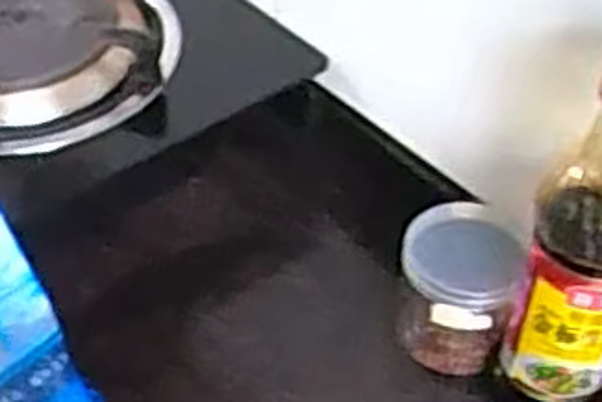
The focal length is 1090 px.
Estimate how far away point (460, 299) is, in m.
0.695
